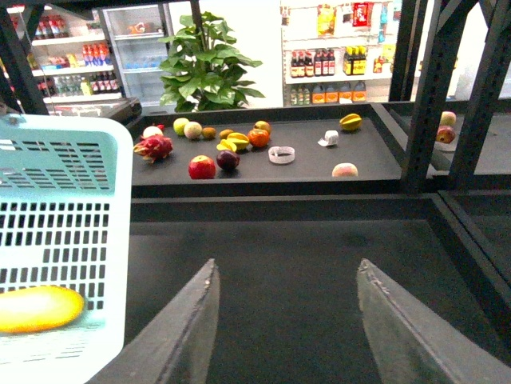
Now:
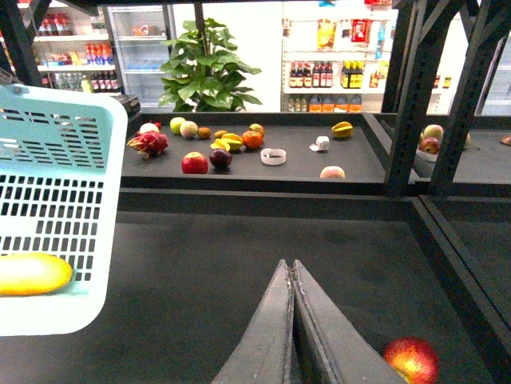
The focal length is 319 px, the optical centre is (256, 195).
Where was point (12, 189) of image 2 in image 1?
[14, 217]
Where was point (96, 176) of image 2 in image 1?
[101, 197]
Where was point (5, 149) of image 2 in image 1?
[5, 177]
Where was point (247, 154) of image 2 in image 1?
[255, 153]
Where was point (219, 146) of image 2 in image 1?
[225, 147]
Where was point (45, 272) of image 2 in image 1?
[58, 307]
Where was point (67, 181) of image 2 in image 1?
[71, 205]
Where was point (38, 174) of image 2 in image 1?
[41, 200]
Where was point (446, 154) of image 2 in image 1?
[466, 147]
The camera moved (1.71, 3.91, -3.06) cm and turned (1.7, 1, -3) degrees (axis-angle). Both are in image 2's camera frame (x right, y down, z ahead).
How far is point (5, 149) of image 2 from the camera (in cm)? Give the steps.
In image 1: (5, 177)
Lens distortion: small
Without the rotation = (5, 177) rotated by (-1.7, -1, 3) degrees = (-3, 173)
Disparity in y = 173 - 149 = 24 px
Pixels from centre = 173 - 195 = -22 px
Depth = (focal length * move down - pixels from centre * move ahead) / disparity = (319 * 3.91 - (-22) * (-3.06)) / 24 = (1247.29 - 67.32) / 24 = 1179.97 / 24 = 49.2 cm
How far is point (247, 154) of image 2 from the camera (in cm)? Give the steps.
In image 1: (255, 153)
Lens distortion: small
Without the rotation = (255, 153) rotated by (-1.7, -1, 3) degrees = (251, 162)
Disparity in y = 162 - 154 = 8 px, too small to triangulate
Depth by eye ≈ 130.9 cm
